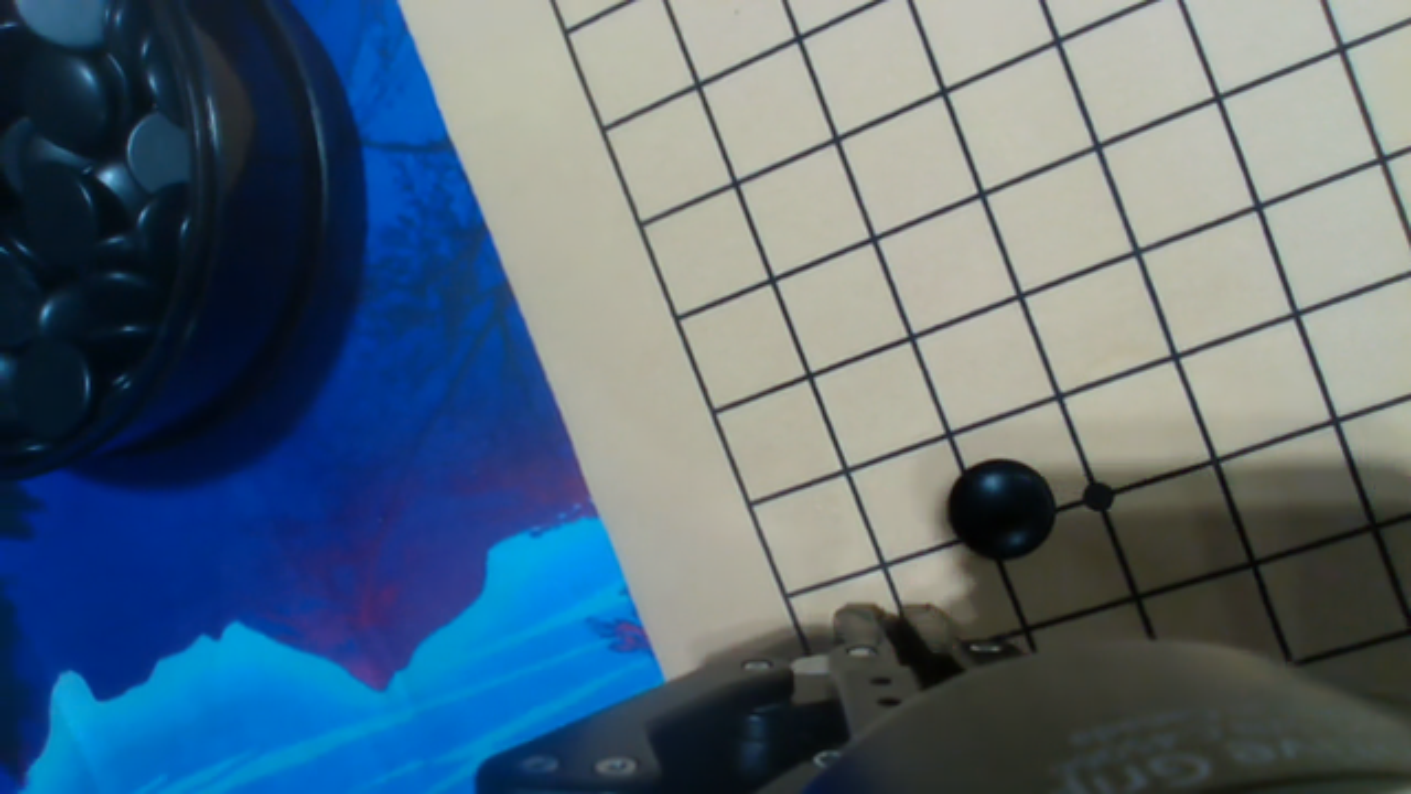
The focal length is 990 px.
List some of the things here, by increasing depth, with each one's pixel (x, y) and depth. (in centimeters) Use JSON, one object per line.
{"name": "black round bowl", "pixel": [170, 170], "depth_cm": 21.0}
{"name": "black go stone", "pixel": [1004, 510], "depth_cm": 21.2}

